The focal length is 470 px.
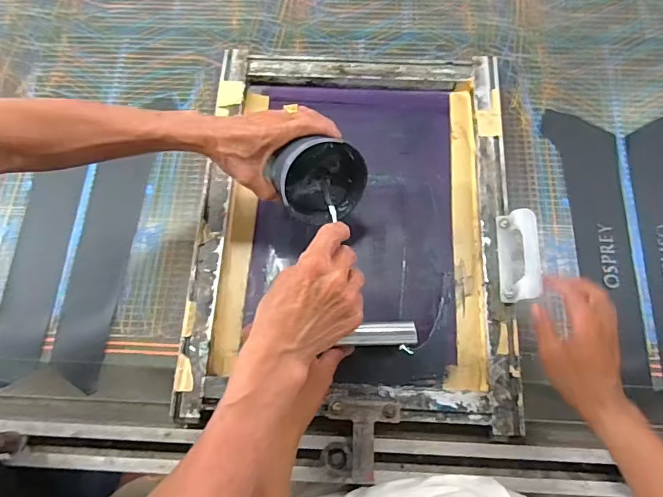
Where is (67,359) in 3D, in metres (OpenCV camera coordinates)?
(-0.352, 0.148, 0.632)

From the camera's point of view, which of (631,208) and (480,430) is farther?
(631,208)

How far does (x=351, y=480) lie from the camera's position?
1.742 feet

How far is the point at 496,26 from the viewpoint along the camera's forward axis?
2.555 ft

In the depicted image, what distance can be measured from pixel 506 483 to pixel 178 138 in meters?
0.537

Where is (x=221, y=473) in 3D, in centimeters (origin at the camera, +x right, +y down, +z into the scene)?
(-7.6, 15.7, 32.8)

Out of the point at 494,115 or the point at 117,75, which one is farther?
the point at 117,75

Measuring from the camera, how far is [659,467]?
1.328ft

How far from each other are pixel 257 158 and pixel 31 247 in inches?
15.64

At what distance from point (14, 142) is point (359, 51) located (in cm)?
51.9

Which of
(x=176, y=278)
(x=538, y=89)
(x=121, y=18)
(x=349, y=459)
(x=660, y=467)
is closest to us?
(x=660, y=467)

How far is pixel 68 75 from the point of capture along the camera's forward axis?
0.790 metres

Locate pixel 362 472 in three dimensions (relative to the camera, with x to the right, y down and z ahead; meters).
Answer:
(0.035, 0.254, 0.530)

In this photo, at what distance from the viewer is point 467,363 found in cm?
60.3

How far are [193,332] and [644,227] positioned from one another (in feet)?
2.090

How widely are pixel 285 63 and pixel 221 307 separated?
39.0 centimetres

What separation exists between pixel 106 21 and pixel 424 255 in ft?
2.211

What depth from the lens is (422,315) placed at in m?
0.622

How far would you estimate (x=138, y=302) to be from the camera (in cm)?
65.3

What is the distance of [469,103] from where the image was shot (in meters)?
0.719

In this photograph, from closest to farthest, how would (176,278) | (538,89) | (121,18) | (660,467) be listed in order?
(660,467)
(176,278)
(538,89)
(121,18)

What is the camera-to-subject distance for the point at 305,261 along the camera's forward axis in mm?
378

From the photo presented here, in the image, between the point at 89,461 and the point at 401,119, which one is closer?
the point at 89,461
